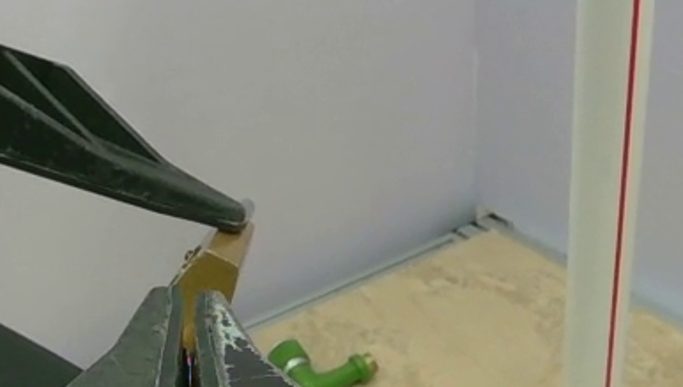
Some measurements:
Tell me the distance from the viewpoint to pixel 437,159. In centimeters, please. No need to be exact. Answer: 99 centimeters
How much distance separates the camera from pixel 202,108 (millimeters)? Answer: 787 millimeters
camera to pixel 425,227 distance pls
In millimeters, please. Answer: 1021 millimeters
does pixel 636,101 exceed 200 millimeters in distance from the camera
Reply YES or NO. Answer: YES
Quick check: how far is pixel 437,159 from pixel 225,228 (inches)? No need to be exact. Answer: 32 inches
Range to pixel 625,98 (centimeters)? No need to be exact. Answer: 30 centimeters
